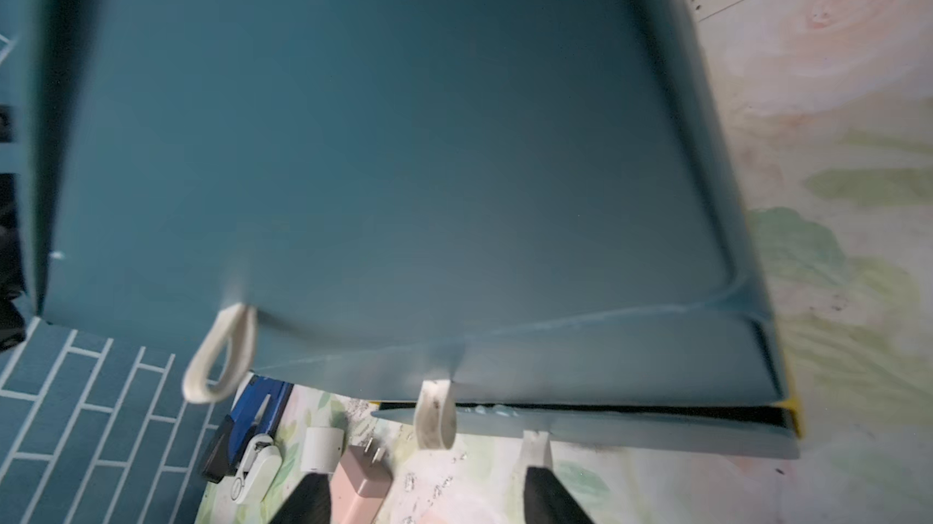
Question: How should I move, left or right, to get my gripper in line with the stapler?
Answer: In the photo, the stapler is found to the left of the gripper.

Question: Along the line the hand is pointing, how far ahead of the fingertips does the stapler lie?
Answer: Depth-wise, along the approach, the stapler lies in front of the fingers by 232 millimeters.

